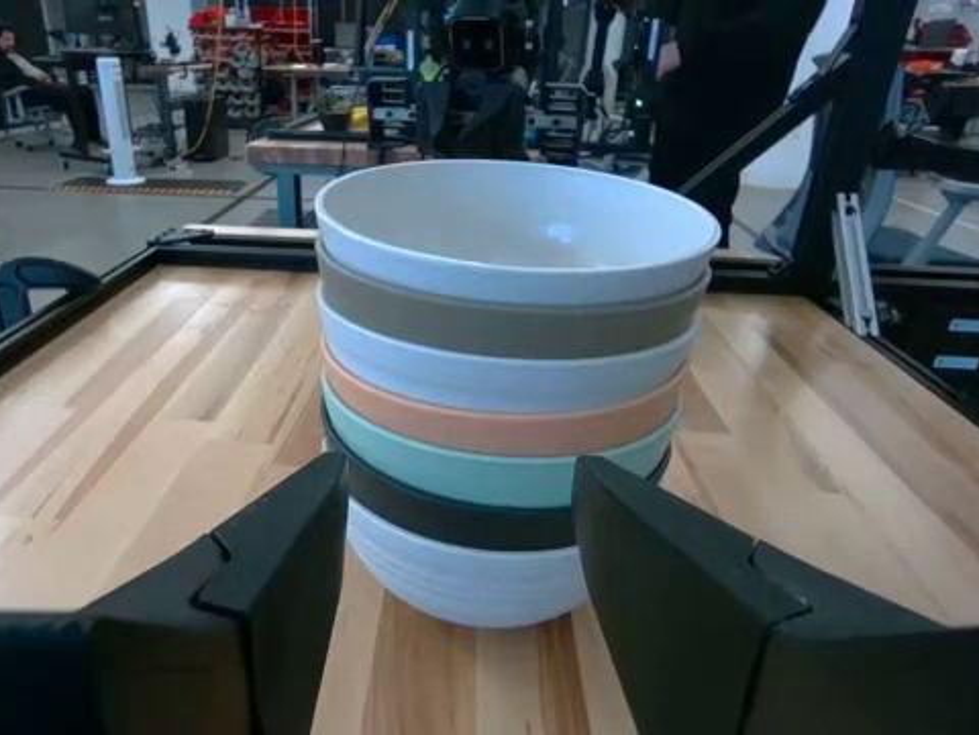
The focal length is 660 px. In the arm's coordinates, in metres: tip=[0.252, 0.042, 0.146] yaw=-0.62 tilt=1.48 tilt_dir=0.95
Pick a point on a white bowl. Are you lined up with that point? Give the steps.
White bowl: at (482, 231)
Going straight down, the gripper lands: below the image
Offset right in the image ≈ 0.023 m
Offset up in the image ≈ 0.233 m
Image right, in the arm's axes = (cos(yaw), sin(yaw)) = (cos(-0.62), sin(-0.62)) = (0.814, -0.581)
Image up, in the arm's axes = (-sin(yaw), cos(yaw)) = (0.581, 0.814)
Move = offset right * image right + offset up * image up = 0.023 * (0.814, -0.581) + 0.233 * (0.581, 0.814) = (0.154, 0.176) m
Goal = tip + move = (0.252, 0.042) + (0.154, 0.176) = (0.406, 0.218) m
Distance to move = sqrt(0.154^2 + 0.176^2) = 0.234 m
Lined up (within 0.02 m)? 0.234 >= 0.02, so no
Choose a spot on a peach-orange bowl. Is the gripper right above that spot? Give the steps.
Peach-orange bowl: at (510, 435)
Going straight down, the gripper lands: below the image
Offset right in the image ≈ 0.020 m
Offset up in the image ≈ 0.087 m
Image right, in the arm's axes = (cos(yaw), sin(yaw)) = (cos(-0.62), sin(-0.62)) = (0.814, -0.581)
Image up, in the arm's axes = (-sin(yaw), cos(yaw)) = (0.581, 0.814)
Move = offset right * image right + offset up * image up = 0.020 * (0.814, -0.581) + 0.087 * (0.581, 0.814) = (0.067, 0.059) m
Goal = tip + move = (0.252, 0.042) + (0.067, 0.059) = (0.319, 0.101) m
Distance to move = sqrt(0.067^2 + 0.059^2) = 0.089 m
Lined up (within 0.02 m)? 0.089 >= 0.02, so no
